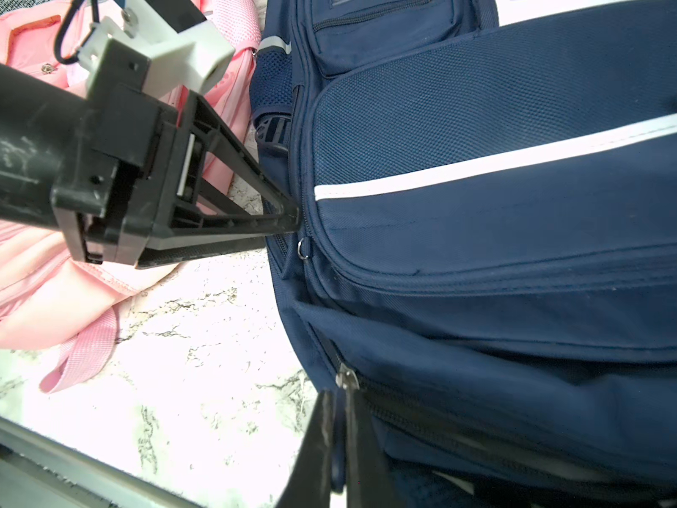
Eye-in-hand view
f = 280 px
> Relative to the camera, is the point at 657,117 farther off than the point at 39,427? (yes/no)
no
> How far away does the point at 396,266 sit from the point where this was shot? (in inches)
5.5
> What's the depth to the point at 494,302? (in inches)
5.0
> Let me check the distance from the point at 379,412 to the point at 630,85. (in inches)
7.3
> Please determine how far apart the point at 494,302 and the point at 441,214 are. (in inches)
1.7
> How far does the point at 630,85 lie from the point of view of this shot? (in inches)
5.0
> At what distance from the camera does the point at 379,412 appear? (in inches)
5.5
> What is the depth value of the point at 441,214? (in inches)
5.4
